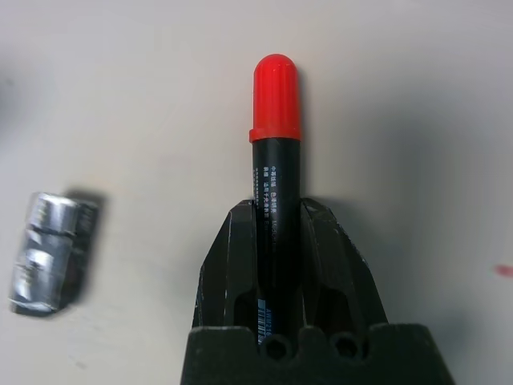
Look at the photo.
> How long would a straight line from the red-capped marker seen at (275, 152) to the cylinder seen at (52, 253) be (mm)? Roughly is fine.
87
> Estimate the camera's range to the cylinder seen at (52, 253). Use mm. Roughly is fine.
112
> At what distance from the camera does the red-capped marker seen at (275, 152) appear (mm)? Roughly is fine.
110
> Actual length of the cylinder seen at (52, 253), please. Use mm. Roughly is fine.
43
